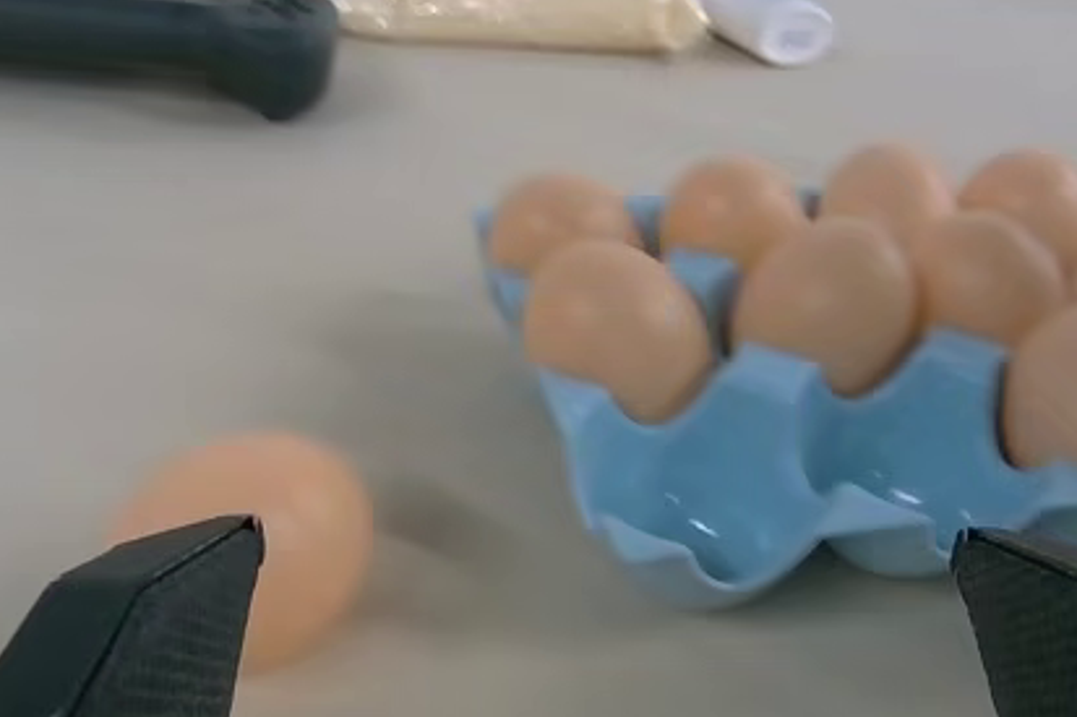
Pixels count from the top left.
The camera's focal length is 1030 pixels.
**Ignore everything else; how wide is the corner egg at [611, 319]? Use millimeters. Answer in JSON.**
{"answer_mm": 30}

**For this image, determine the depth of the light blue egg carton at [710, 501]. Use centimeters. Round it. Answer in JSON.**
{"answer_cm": 21}

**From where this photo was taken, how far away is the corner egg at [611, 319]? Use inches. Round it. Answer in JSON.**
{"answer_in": 8}

